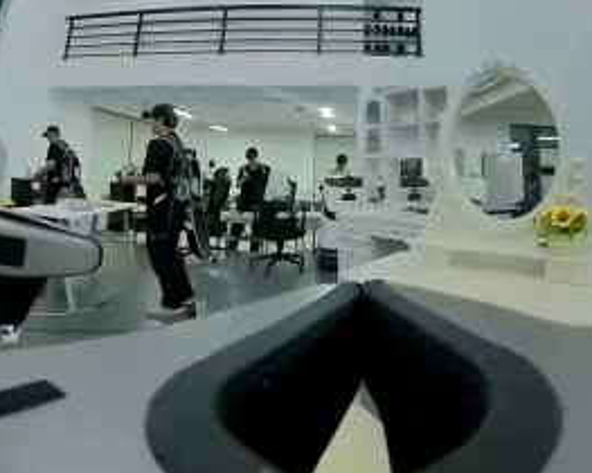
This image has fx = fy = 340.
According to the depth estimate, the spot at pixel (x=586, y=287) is 2.9 feet from the camera.
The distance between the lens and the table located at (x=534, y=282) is 3.3 feet.
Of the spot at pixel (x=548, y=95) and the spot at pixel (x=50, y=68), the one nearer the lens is the spot at pixel (x=548, y=95).
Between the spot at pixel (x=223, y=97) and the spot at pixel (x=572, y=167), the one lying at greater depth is the spot at pixel (x=223, y=97).
